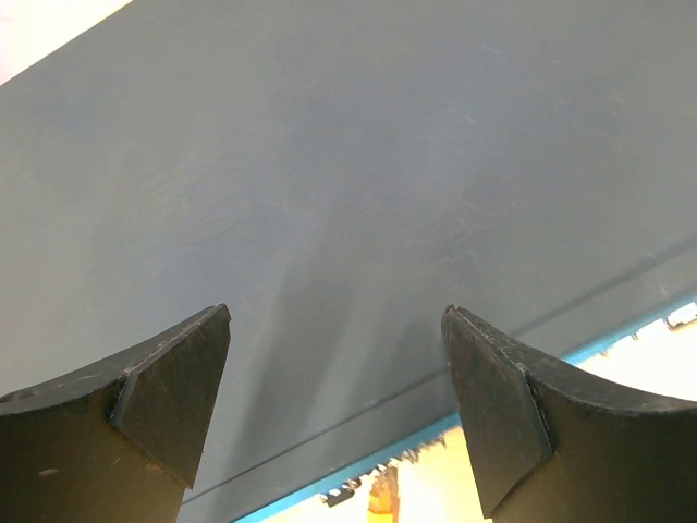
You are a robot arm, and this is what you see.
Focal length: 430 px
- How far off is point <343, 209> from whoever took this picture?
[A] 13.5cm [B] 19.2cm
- [B] 19.2cm
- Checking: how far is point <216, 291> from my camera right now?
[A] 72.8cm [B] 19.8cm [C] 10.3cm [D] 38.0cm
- [B] 19.8cm
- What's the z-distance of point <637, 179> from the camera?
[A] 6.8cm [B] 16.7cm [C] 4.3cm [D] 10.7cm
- [B] 16.7cm
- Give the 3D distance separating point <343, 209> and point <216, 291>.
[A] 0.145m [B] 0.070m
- [B] 0.070m
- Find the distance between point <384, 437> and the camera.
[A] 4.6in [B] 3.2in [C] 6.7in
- [C] 6.7in
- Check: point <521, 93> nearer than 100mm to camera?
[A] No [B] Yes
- [A] No
